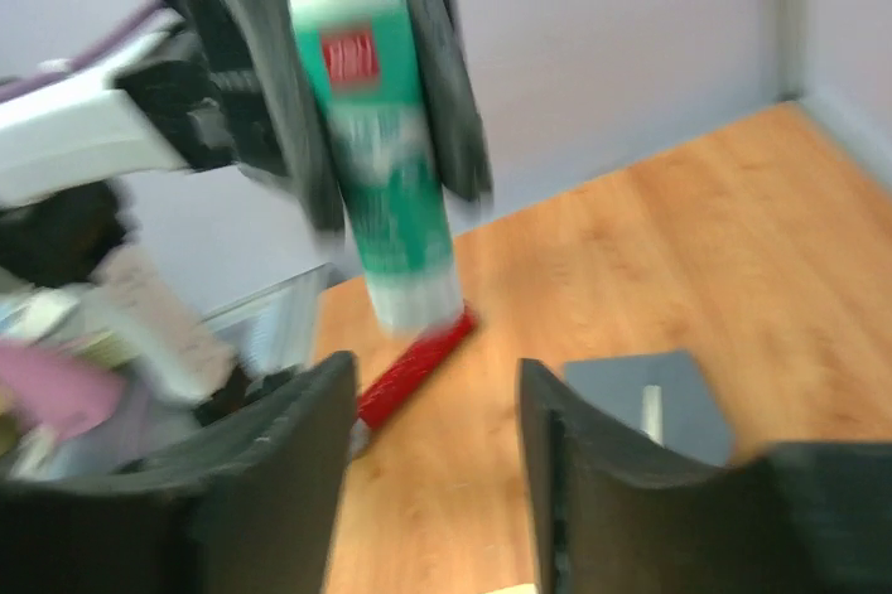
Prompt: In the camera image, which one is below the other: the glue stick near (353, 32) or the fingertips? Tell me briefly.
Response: In the camera image, the fingertips are below the glue stick near (353, 32).

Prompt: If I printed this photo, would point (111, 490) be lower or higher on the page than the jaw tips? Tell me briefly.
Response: Point (111, 490) is lower in the photo.

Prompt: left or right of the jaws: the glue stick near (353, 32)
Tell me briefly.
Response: From what I can see, left.

